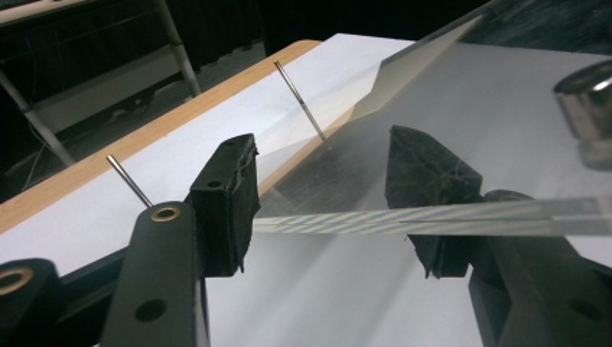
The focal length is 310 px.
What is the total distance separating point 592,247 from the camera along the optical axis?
0.21 m

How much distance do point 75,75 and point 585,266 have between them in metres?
2.00

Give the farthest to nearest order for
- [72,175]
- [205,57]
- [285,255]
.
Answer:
[205,57] > [72,175] > [285,255]

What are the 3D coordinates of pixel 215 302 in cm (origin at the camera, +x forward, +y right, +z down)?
(21.8, -6.3, 9.0)

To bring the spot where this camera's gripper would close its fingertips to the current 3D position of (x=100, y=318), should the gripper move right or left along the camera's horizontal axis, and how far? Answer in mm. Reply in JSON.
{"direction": "left", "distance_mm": 50}

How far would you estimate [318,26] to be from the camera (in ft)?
4.11

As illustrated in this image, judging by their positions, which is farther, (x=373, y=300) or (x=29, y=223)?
(x=29, y=223)

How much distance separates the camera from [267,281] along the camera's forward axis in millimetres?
226

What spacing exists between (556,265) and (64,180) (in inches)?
19.25

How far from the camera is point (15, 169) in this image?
148.6 cm

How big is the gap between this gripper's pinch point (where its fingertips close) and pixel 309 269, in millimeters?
141

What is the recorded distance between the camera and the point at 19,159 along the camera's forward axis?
1476mm

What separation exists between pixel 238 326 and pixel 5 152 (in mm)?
1779

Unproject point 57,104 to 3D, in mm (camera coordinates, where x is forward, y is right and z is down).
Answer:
(1359, -1090, -301)

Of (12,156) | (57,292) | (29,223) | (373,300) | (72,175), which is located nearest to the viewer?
(57,292)

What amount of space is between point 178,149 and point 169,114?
0.479ft

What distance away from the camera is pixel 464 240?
0.258ft

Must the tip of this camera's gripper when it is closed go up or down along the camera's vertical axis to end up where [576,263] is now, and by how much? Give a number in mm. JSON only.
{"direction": "down", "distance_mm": 22}

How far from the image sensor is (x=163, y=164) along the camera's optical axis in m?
0.36

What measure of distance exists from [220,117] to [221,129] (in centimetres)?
3.1

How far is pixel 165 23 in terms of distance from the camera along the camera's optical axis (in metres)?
1.52

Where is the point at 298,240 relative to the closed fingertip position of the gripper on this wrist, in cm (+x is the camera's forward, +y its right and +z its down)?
(14.2, -1.1, 5.8)

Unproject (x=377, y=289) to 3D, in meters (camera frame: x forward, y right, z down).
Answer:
(0.210, 0.048, 0.078)

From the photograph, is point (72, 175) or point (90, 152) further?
point (90, 152)

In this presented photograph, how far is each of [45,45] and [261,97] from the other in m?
1.59

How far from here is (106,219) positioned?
30.1 centimetres

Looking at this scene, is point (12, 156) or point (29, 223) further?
point (12, 156)
